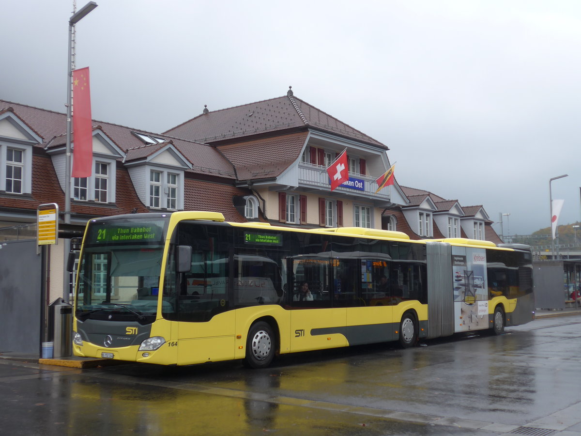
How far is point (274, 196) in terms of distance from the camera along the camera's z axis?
104 feet

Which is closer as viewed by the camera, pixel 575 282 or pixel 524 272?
pixel 524 272

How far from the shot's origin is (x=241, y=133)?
35.4m

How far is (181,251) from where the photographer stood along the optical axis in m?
11.4

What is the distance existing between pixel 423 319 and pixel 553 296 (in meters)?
24.1

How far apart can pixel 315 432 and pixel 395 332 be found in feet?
33.9

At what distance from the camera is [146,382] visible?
1173 cm

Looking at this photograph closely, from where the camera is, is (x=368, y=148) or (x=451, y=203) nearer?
(x=368, y=148)

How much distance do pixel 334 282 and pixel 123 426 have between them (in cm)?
830

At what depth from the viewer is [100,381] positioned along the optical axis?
11.8 meters

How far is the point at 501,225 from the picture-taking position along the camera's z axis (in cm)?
6034

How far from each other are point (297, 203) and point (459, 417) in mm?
24883

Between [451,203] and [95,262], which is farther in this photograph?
[451,203]

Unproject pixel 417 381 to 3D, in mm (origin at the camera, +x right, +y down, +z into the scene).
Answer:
(2237, 2879, 11492)

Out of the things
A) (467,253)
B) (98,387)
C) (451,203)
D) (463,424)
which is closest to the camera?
(463,424)

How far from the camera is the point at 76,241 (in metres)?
13.7

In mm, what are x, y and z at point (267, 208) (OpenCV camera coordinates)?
(-1074, -450, 31031)

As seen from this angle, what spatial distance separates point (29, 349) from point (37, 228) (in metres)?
3.29

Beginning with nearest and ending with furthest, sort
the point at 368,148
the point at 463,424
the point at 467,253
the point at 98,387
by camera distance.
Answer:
the point at 463,424
the point at 98,387
the point at 467,253
the point at 368,148

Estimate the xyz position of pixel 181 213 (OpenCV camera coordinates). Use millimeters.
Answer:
(-2007, -76, 12008)

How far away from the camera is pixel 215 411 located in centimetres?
877

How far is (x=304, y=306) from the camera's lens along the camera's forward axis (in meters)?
14.5

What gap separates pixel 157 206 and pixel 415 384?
1717 centimetres
